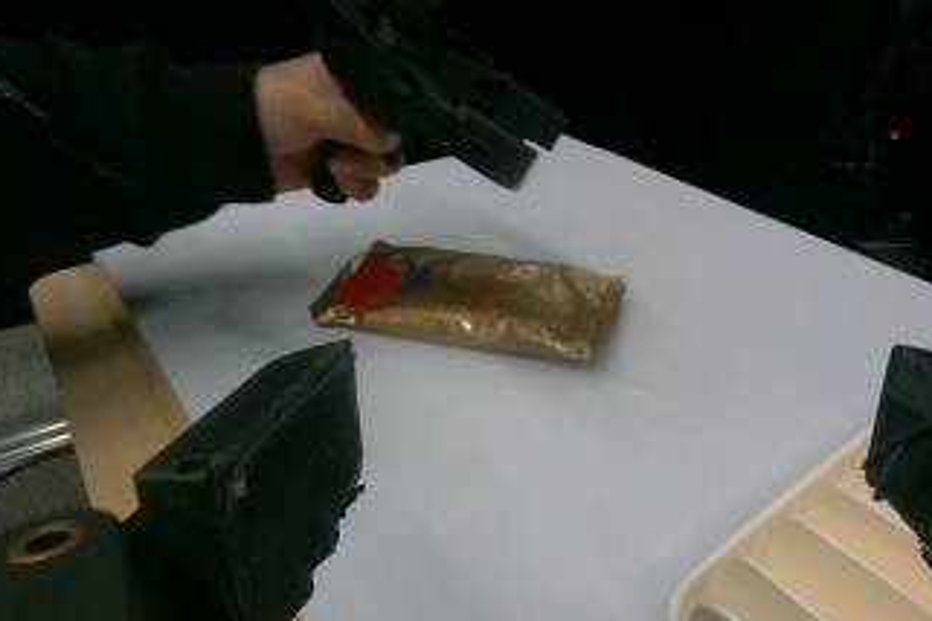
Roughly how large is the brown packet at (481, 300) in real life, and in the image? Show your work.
Physical span: about 19.1 cm
Endpoints: (336, 280), (615, 319)
Span in pixels = sqrt((615 - 336)^2 + (319 - 280)^2) = 282 px
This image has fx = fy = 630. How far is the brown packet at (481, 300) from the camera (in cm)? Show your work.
Distance from the camera = focal length * physical span / span in pixels = 630 * 19.1 / 282 = 42.7 cm
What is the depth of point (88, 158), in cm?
33.0
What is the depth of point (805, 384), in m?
0.39
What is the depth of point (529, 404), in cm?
36.1
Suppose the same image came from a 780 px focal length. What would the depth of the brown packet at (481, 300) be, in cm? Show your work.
Distance from the camera = focal length * physical span / span in pixels = 780 * 19.1 / 282 = 52.8 cm
